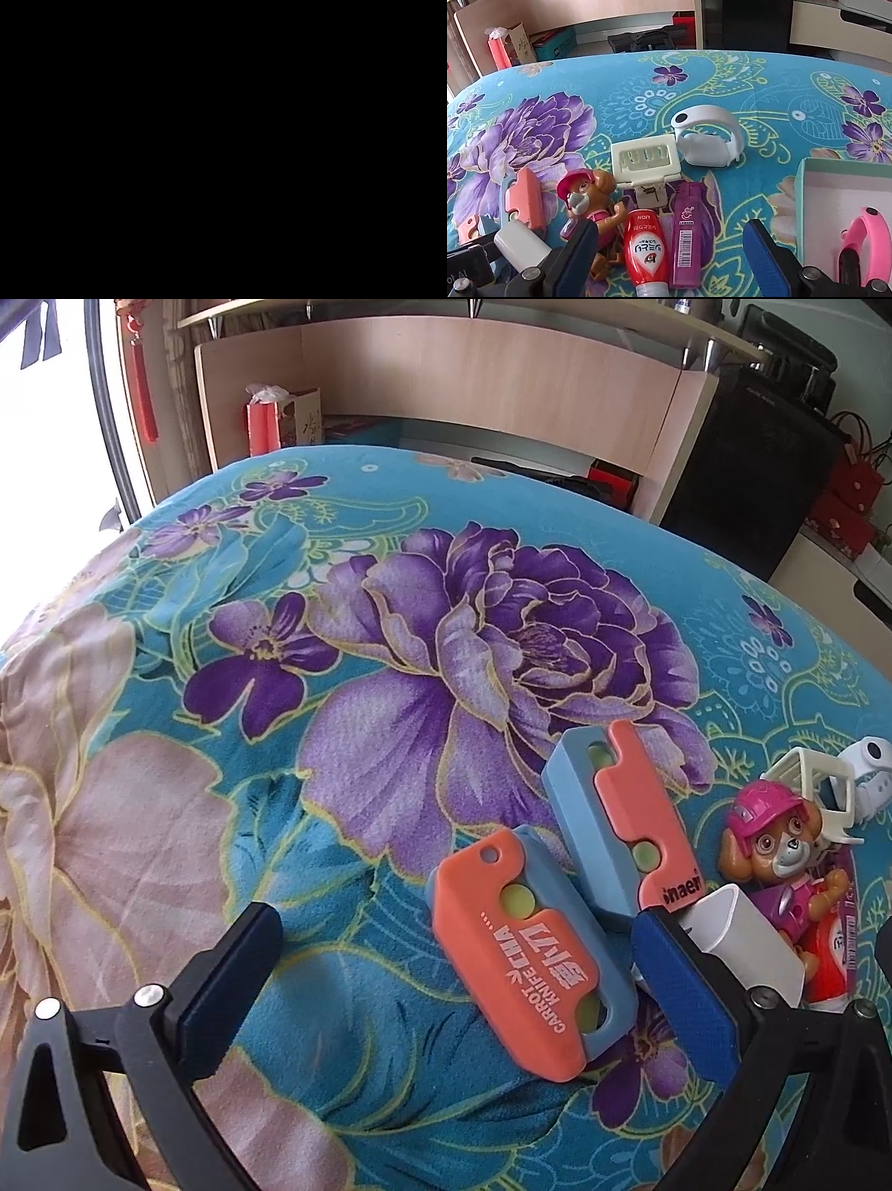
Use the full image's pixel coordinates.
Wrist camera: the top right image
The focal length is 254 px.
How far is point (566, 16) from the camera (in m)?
1.277
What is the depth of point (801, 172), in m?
0.159
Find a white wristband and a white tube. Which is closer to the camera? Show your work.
White wristband: at (706, 137), depth ~ 21.6 cm
White tube: at (522, 245), depth ~ 13.1 cm
Depths: 13.1 < 21.6
Closer: white tube
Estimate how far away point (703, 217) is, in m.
0.181
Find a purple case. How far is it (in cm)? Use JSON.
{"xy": [688, 237], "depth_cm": 16.1}
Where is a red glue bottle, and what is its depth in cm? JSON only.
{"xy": [647, 255], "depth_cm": 14.6}
